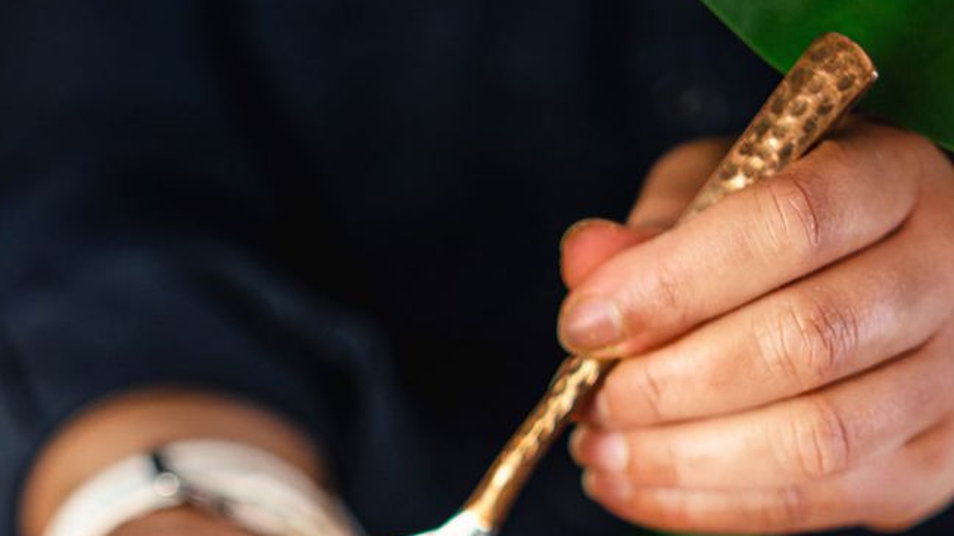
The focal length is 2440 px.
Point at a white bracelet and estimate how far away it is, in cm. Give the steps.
Position in the image: (200, 488)
Endpoints: (59, 505), (339, 498)
Apparent span = sqrt((339 - 59)**2 + (505 - 498)**2) = 280 px
Actual span ~ 6.7 cm
Depth = focal length * actual span / apparent span = 2440 * 6.7 / 280 = 58.4 cm
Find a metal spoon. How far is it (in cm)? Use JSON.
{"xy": [470, 532], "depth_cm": 49.4}
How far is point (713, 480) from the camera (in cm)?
48.1
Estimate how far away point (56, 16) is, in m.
0.716
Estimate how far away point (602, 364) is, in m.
0.479
